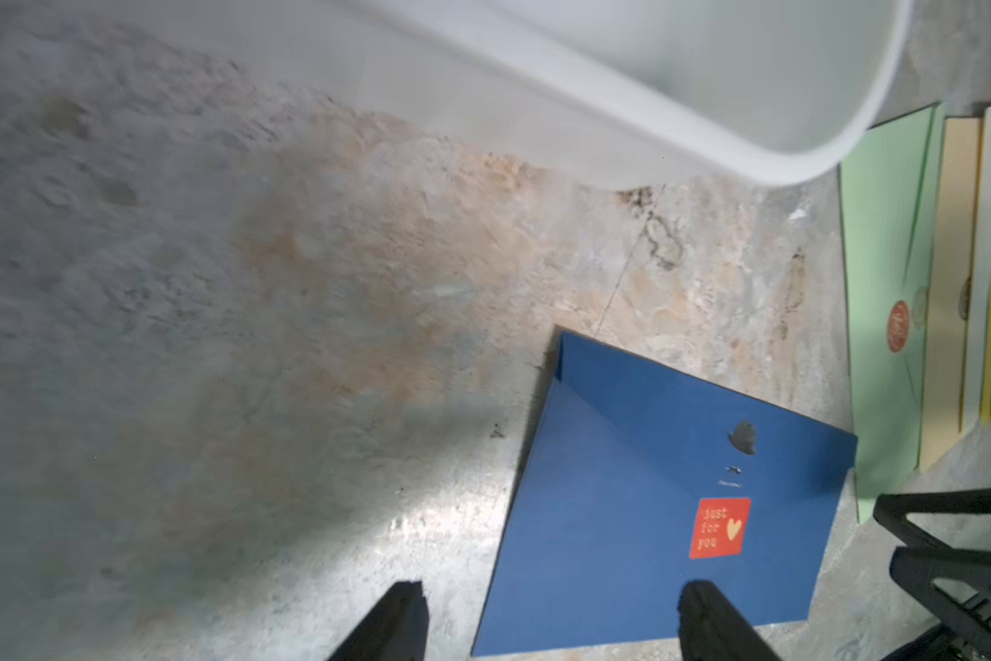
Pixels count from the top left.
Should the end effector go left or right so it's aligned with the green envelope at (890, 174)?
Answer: right
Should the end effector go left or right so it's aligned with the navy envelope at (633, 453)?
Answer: right
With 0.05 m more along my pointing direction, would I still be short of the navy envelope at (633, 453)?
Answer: yep
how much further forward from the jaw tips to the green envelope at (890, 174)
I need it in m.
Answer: 0.179 m
